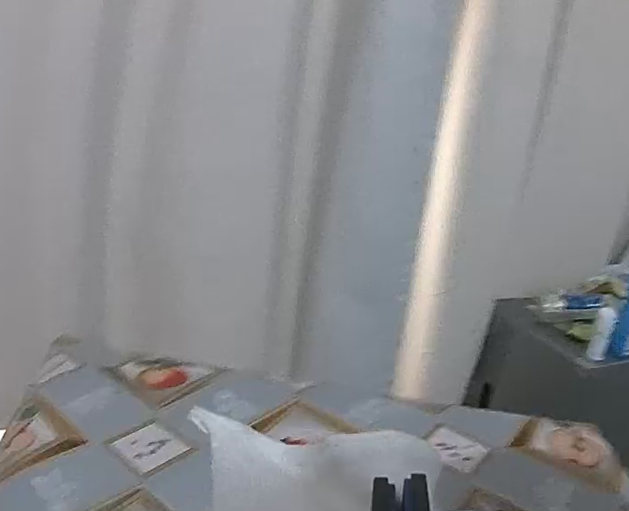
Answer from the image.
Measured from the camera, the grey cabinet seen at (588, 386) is 91.6cm away.
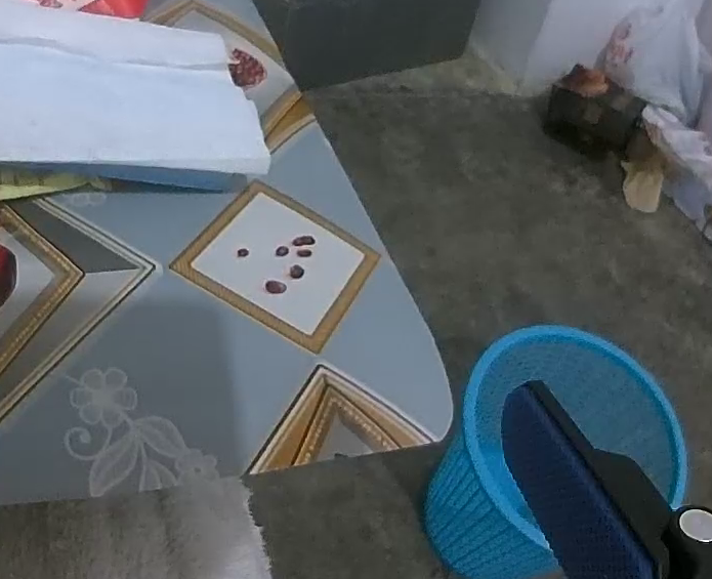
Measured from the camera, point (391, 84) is 119.0cm away.
